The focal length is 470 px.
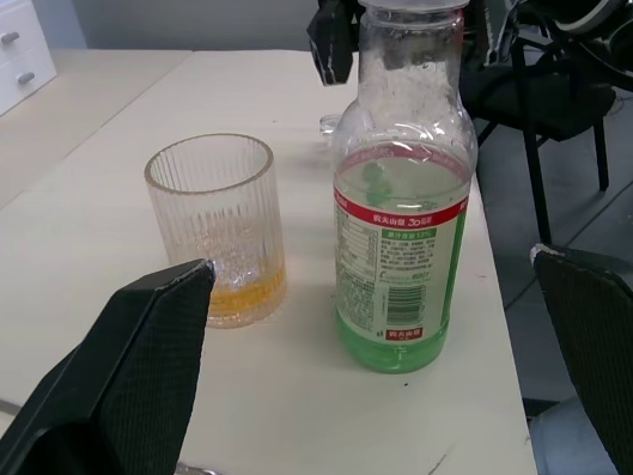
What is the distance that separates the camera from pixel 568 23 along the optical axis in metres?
0.299

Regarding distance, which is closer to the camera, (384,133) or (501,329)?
(384,133)

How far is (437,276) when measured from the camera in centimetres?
21.8

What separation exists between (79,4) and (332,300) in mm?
840

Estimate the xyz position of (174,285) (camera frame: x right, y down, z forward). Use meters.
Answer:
(-0.024, 0.008, 0.081)

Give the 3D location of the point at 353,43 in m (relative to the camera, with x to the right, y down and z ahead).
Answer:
(0.018, -0.095, 0.230)

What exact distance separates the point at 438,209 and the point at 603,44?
20.3 cm

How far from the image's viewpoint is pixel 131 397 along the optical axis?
2.55 inches

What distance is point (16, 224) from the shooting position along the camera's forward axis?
1.253 feet

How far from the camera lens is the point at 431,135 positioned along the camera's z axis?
0.187 m

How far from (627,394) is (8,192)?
0.476 m

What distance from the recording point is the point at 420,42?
16.8cm

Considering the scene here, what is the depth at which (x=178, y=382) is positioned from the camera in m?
0.080

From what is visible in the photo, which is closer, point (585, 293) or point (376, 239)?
point (585, 293)

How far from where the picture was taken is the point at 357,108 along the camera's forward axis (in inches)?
7.69

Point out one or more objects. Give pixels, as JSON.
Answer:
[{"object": "glass", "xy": [213, 230]}]

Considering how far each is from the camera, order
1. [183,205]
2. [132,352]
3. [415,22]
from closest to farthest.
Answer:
[132,352] < [415,22] < [183,205]

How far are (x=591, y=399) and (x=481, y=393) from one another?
17.8 cm
